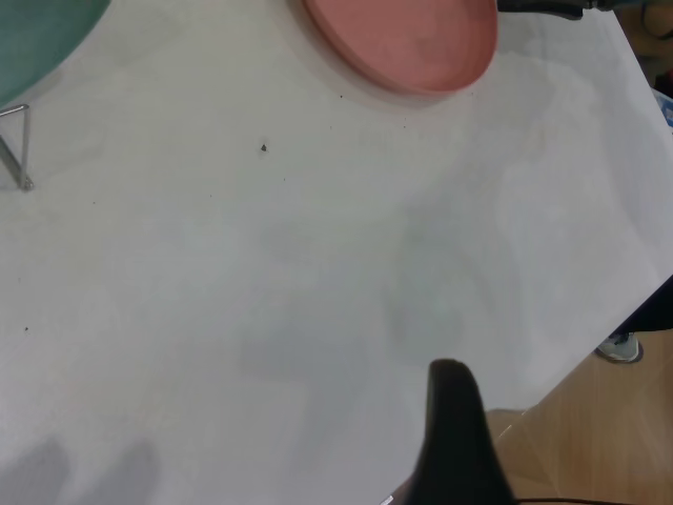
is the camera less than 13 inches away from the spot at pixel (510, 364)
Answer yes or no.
no
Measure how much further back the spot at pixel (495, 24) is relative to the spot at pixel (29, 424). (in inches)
around 9.4 inches
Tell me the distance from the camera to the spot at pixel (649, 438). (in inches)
around 60.4 inches
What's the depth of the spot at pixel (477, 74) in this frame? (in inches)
around 20.6 inches
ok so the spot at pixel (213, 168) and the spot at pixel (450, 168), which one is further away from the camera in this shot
the spot at pixel (450, 168)
